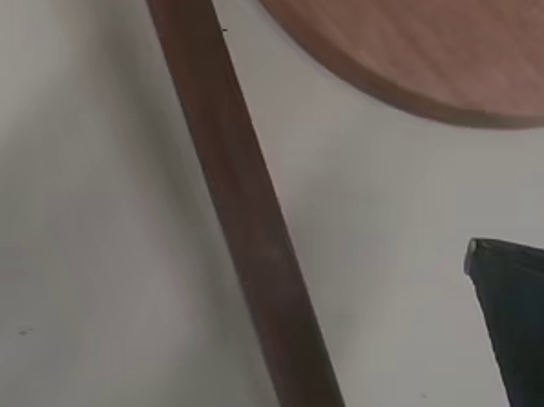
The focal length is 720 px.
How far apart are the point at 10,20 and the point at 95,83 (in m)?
0.026

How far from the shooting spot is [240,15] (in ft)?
0.580

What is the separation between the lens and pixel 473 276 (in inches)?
4.34

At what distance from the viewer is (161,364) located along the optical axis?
15.4 centimetres

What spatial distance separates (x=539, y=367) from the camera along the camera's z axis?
0.091 meters

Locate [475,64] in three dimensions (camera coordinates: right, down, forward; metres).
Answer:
(0.048, -0.033, 0.179)

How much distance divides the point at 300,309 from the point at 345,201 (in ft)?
0.114

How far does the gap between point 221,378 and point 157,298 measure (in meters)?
0.022

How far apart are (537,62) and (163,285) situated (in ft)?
0.342

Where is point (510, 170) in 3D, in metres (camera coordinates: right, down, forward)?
(0.057, -0.008, 0.184)

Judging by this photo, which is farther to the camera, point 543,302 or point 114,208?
point 114,208

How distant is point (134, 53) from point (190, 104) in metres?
0.033

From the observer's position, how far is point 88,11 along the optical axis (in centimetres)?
16.8

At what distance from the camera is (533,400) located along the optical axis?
0.092 m

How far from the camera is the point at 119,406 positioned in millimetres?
149

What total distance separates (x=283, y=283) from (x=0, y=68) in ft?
0.269

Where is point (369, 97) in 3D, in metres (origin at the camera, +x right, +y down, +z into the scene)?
(0.023, -0.026, 0.180)

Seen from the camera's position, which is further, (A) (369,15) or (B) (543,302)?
(A) (369,15)

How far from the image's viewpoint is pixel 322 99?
0.580ft

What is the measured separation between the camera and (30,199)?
15.7 centimetres

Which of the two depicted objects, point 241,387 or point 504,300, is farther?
point 241,387
